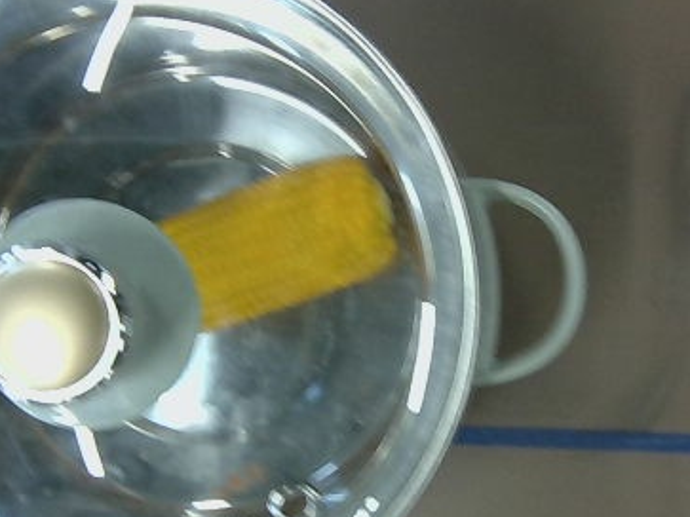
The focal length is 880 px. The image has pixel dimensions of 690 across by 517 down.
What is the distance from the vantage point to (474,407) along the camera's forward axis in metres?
0.403

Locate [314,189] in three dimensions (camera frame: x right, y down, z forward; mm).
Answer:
(-11, -25, 326)

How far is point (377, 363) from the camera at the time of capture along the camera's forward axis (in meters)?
0.348

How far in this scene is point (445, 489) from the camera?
0.404m

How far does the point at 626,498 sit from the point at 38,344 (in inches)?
10.66

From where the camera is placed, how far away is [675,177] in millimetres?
391

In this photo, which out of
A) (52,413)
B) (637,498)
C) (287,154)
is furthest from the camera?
(637,498)

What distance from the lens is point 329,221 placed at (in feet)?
1.060

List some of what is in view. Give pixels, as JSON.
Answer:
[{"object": "lid", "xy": [289, 479]}]

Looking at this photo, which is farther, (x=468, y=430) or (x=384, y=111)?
(x=468, y=430)

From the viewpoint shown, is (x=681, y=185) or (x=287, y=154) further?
(x=681, y=185)

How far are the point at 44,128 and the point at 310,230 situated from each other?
106 mm

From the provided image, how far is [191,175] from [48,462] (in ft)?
0.403

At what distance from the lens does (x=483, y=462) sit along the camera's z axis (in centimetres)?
40.1

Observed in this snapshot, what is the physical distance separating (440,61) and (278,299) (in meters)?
0.150

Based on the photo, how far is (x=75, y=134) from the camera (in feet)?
1.128

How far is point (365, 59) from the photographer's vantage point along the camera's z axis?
287mm

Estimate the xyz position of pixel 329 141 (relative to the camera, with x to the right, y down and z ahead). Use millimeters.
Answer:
(-5, -43, 334)
